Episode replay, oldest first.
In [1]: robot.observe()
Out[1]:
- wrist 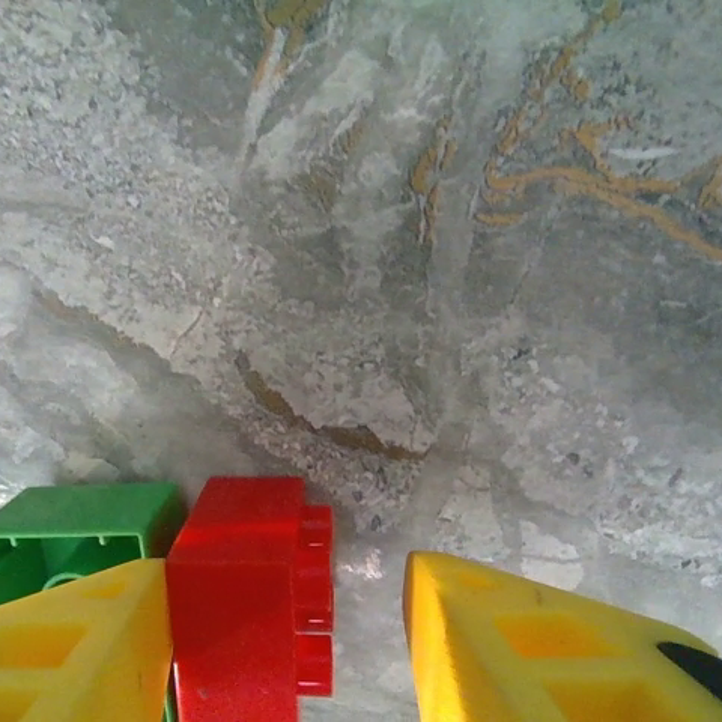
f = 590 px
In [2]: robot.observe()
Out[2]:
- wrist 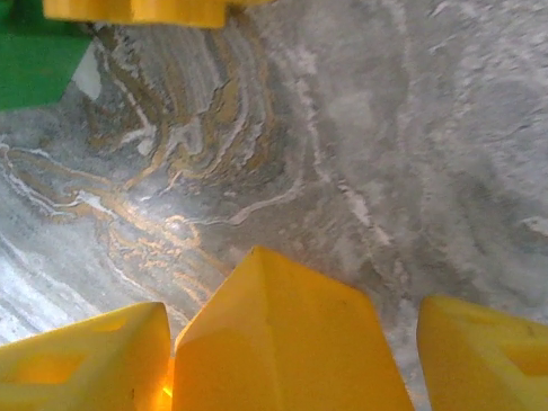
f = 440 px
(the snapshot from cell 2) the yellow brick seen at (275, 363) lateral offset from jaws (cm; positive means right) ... -0.3
